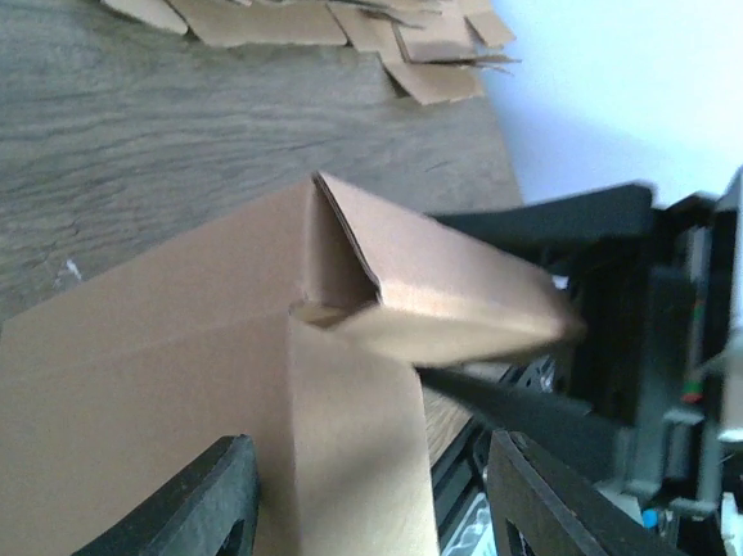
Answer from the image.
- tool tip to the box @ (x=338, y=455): 0.6 in
